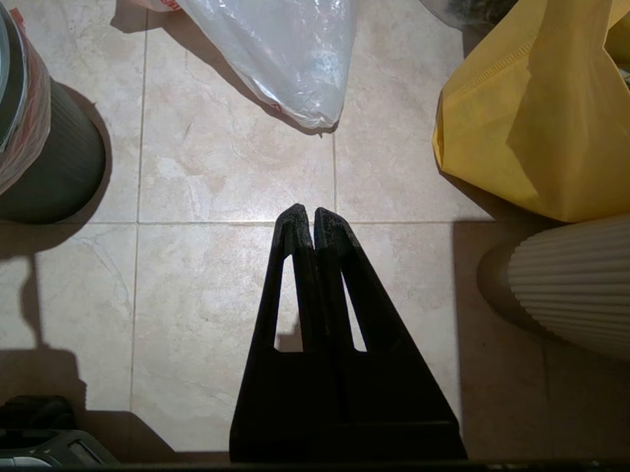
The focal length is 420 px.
Input: How far is the spot at pixel [569, 187] from where the picture was taken? Report lengths in metres. Format: JSON
Output: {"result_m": 0.490}
Input: Please compute the straight-line distance between the spot at pixel [417, 304] and the spot at pixel [459, 339]. Report lengths in metres. Format: JSON
Output: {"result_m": 0.079}
Input: From where this photo was taken, how far away is the spot at pixel [464, 99]? Report lengths in metres. Format: JSON
Output: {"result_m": 0.582}
